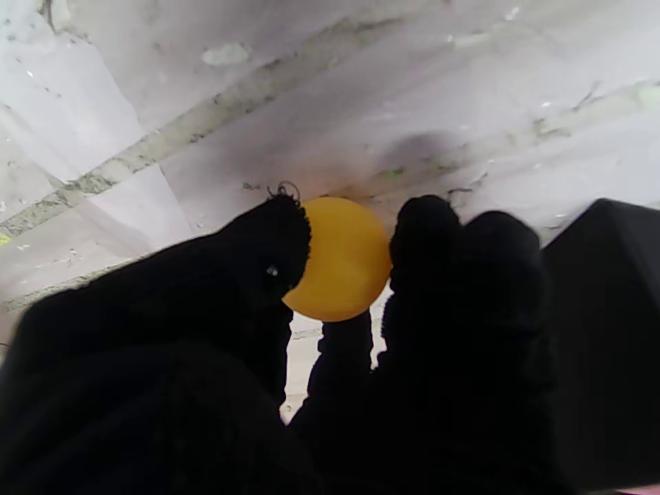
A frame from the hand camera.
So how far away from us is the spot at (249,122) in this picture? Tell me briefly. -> From the viewpoint of this photo, the spot at (249,122) is 10.7 cm away.
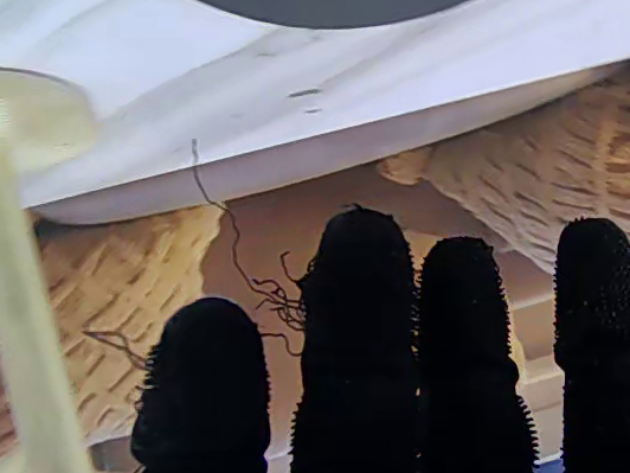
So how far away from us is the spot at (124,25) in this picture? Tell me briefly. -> From the viewpoint of this photo, the spot at (124,25) is 25.5 cm away.
